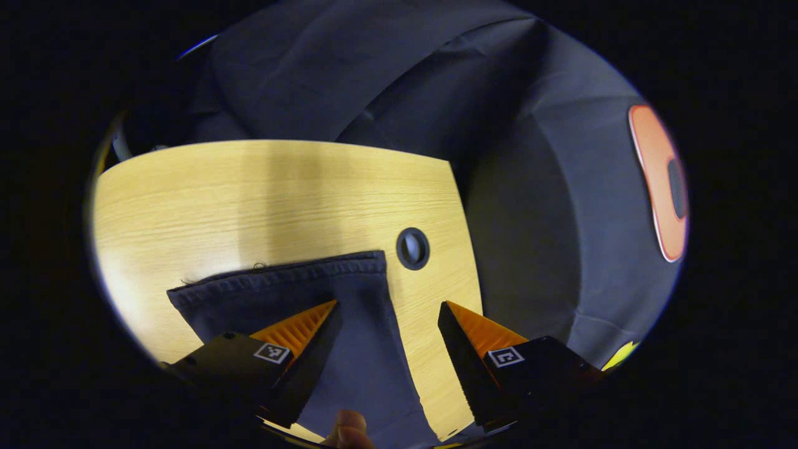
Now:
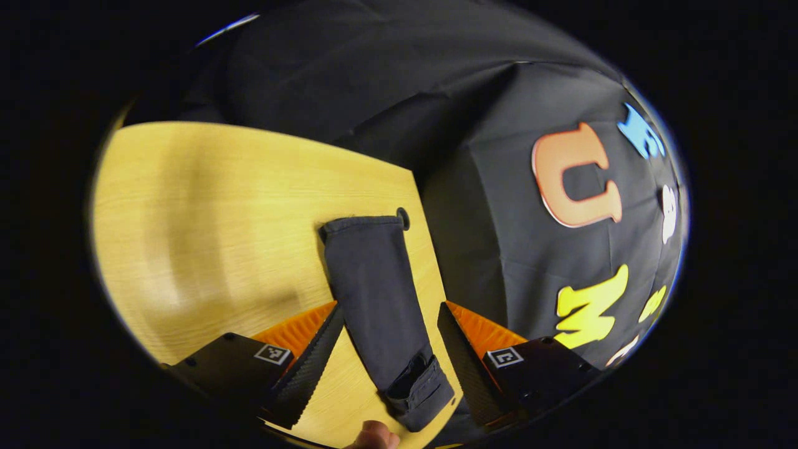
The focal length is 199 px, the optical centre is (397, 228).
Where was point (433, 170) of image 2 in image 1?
[483, 158]
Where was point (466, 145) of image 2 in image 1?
[528, 114]
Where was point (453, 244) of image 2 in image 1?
[512, 281]
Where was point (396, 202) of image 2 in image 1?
[412, 219]
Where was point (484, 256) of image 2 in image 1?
[554, 305]
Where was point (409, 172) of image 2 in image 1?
[444, 163]
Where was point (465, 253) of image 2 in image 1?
[527, 296]
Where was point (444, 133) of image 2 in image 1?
[492, 100]
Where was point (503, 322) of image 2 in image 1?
hidden
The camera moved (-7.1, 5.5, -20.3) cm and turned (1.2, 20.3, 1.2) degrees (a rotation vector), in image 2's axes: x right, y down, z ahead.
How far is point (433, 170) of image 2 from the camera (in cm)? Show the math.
Same point in image 1: (483, 158)
Lens distortion: too large to triangulate
Depth: about 54.6 cm
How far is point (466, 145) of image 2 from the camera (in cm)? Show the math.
Same point in image 1: (528, 114)
Lens distortion: too large to triangulate
Depth: about 47.4 cm
